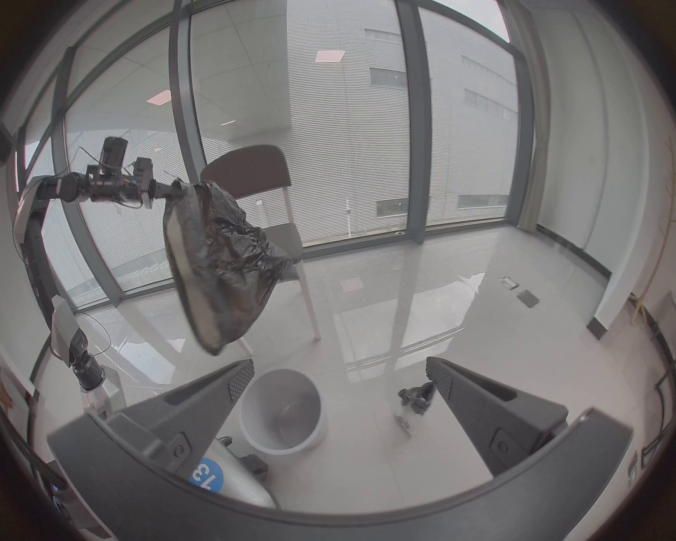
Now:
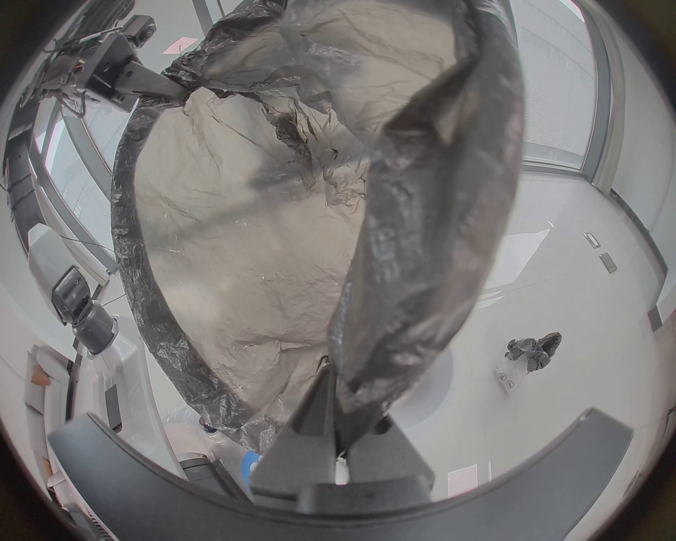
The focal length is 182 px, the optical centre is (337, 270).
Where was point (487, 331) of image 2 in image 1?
[387, 384]
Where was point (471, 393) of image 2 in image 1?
[374, 434]
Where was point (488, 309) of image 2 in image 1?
[389, 365]
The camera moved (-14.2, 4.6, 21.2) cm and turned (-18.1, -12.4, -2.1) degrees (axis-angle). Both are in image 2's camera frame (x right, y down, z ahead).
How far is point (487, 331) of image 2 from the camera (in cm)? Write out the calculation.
Same point in image 1: (387, 384)
Lens distortion: too large to triangulate
Depth: about 44.4 cm
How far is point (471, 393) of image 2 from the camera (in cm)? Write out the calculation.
Same point in image 1: (374, 434)
Lens distortion: too large to triangulate
Depth: about 35.8 cm
